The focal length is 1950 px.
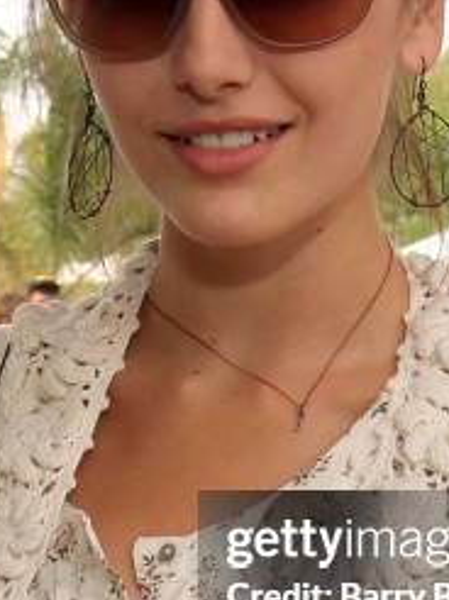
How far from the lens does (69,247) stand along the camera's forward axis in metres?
14.4

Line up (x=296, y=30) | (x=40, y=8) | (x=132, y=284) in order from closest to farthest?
1. (x=296, y=30)
2. (x=132, y=284)
3. (x=40, y=8)

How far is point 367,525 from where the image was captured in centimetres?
82

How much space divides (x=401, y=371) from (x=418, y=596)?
11 cm

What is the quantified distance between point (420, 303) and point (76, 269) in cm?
1446

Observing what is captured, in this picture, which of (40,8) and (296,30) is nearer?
(296,30)

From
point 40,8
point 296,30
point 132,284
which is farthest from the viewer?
point 40,8

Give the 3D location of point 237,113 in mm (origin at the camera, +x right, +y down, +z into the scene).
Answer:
(6, -79, 824)

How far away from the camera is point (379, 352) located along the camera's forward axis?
35.6 inches

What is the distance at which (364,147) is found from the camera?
86 cm

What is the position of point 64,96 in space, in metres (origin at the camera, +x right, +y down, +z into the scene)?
(-0.10, -0.12, 1.18)

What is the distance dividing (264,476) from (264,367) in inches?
2.4

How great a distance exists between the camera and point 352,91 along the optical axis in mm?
850

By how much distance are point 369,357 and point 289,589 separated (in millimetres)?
123

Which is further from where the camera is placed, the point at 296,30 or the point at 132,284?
the point at 132,284

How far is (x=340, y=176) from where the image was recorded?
85cm

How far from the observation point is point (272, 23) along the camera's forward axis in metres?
0.83

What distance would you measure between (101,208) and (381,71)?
32 cm

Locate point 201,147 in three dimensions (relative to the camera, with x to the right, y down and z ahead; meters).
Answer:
(-0.01, -0.06, 0.83)

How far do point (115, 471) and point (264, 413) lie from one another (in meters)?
0.07

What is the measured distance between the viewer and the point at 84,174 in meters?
1.16

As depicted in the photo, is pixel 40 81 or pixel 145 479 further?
pixel 40 81

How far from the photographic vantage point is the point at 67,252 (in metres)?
14.6
